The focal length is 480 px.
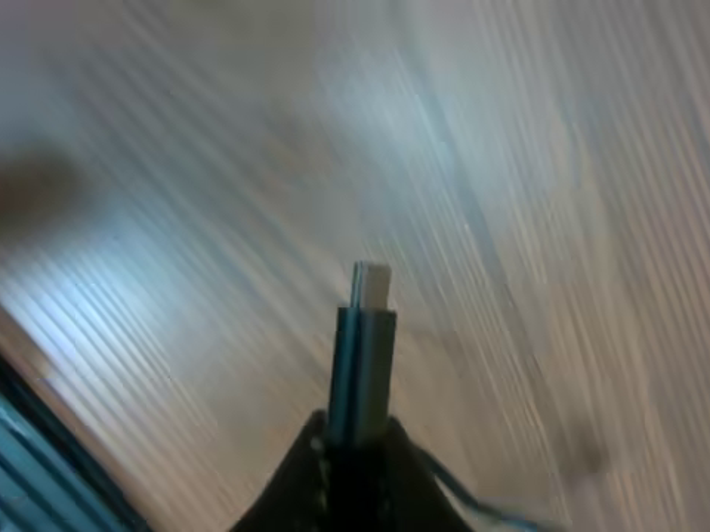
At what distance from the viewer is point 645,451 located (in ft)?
1.16

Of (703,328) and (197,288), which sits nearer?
(197,288)

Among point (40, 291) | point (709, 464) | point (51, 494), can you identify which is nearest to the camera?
point (40, 291)

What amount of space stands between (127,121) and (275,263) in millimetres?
110

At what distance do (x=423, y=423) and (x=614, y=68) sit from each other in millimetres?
249

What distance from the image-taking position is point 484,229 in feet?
0.95

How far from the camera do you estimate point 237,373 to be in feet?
1.01

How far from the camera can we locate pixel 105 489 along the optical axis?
31.8cm

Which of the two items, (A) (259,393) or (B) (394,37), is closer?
(B) (394,37)

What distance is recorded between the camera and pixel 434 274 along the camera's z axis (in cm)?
29.6

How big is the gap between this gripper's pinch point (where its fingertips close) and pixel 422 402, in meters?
0.24

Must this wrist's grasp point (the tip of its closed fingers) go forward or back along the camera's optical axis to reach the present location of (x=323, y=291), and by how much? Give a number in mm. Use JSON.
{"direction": "forward", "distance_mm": 199}

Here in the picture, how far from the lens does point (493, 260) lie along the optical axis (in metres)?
0.30

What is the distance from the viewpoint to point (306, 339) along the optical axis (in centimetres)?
30.3

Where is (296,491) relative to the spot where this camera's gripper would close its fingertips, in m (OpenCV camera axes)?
(-0.008, -0.004, -0.032)

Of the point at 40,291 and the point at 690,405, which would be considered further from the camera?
the point at 690,405

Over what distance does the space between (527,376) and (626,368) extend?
0.07 meters

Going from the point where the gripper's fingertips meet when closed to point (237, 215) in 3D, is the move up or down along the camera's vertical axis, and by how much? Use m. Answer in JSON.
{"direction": "up", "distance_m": 0.063}

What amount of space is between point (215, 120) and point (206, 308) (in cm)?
11.0

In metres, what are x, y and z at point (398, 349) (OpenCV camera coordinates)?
(0.028, 0.054, 0.311)

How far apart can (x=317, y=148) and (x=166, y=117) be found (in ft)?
0.27

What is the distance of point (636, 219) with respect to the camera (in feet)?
0.97

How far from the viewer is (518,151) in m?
0.28

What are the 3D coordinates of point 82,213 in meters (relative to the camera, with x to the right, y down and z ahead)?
(-0.152, -0.029, 0.269)

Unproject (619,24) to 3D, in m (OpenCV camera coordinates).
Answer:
(0.144, -0.132, 0.259)

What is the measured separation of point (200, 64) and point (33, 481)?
0.893 feet

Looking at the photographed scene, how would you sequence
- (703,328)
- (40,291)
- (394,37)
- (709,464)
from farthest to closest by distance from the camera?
1. (709,464)
2. (703,328)
3. (40,291)
4. (394,37)
